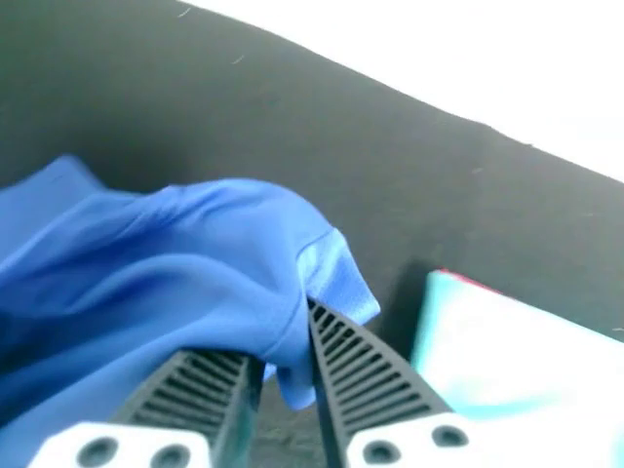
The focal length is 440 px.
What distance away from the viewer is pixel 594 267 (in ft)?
1.199

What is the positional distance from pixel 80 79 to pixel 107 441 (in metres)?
0.344

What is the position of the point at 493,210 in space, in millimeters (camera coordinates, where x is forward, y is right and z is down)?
(370, 155, -15)

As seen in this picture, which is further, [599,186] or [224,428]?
[599,186]

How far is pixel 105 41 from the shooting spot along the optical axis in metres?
0.366

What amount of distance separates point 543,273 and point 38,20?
0.457 m

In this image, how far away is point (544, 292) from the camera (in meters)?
0.348

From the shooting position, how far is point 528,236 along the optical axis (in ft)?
1.200

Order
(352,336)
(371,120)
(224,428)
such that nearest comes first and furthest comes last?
(224,428), (352,336), (371,120)

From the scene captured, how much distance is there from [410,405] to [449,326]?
208 mm

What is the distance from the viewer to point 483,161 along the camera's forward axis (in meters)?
0.387

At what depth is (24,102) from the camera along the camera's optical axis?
1.087ft

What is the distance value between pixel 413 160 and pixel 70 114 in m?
0.272

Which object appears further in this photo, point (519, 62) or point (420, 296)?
point (519, 62)

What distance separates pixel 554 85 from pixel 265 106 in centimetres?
29.2

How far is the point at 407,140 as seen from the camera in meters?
0.382

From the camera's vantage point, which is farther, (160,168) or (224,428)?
(160,168)

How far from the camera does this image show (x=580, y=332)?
28.3 cm

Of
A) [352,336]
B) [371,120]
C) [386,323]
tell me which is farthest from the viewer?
[371,120]

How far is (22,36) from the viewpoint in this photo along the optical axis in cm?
35.4

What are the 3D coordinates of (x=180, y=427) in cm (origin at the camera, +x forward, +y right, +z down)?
(8.2, -2.3, 3.7)

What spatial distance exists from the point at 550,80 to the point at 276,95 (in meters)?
0.280

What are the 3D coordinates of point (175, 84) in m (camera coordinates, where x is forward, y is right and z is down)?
(0.362, -0.108, -0.117)
